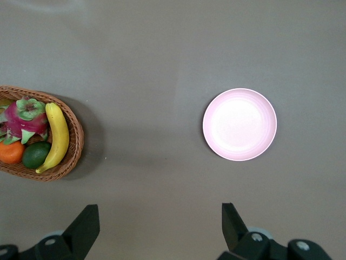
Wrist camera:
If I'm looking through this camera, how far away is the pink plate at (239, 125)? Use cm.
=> 57.9 cm
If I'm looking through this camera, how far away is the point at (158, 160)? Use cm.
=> 61.8 cm
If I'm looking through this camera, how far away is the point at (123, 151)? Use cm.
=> 62.5 cm
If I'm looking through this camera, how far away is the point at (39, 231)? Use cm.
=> 67.6 cm
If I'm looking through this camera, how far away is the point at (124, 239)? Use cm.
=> 65.2 cm
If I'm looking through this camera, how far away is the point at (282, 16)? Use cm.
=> 55.2 cm
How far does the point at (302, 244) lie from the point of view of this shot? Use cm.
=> 9.4 cm
